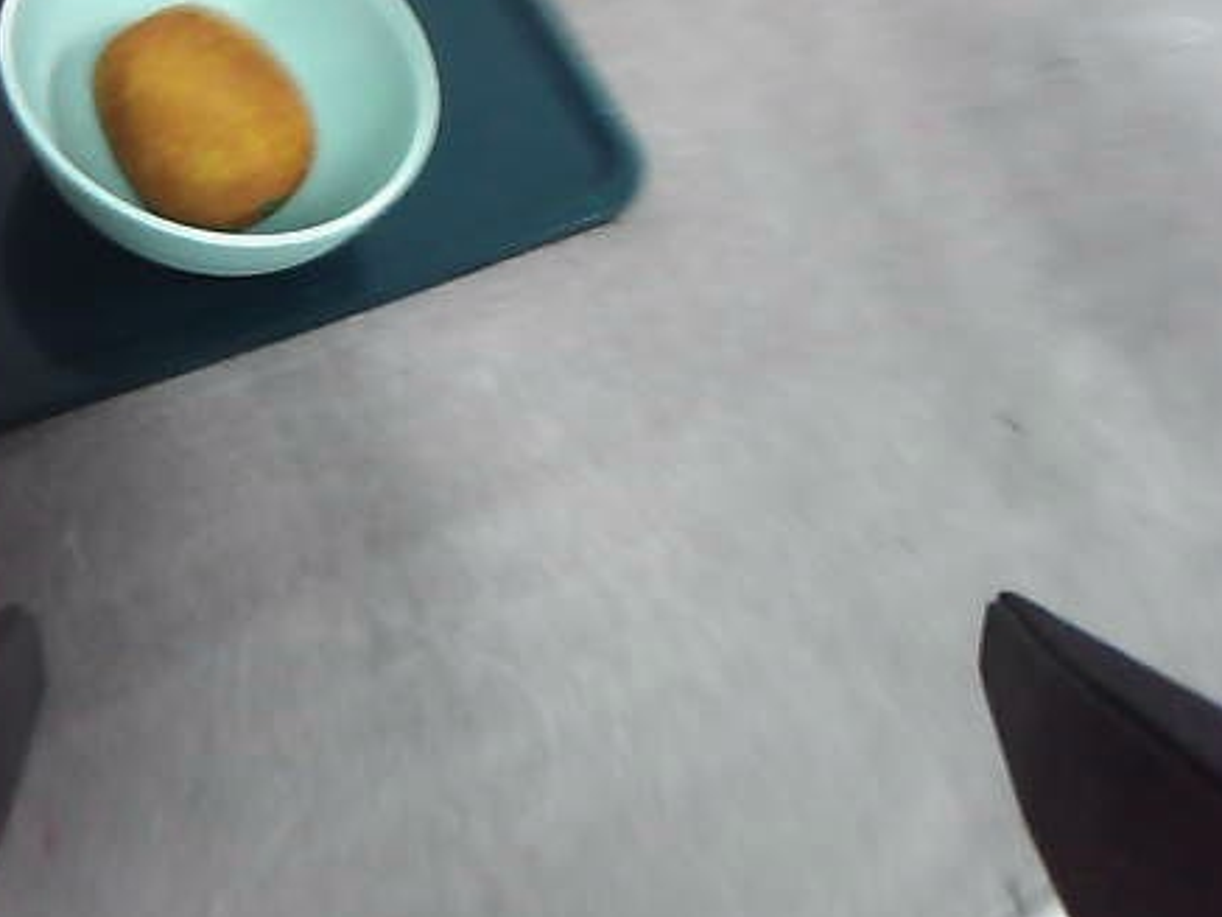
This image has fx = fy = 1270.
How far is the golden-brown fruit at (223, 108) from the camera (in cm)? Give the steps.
Physical size ~ 5.6 cm
Edges: (119, 161), (289, 76)
Apparent size = sqrt((289 - 119)**2 + (161 - 76)**2) = 190 px
Distance = focal length * physical size / apparent size = 1270 * 5.6 / 190 = 37.4 cm
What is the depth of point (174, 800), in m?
0.327
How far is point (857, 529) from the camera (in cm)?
43.3
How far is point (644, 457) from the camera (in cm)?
41.8
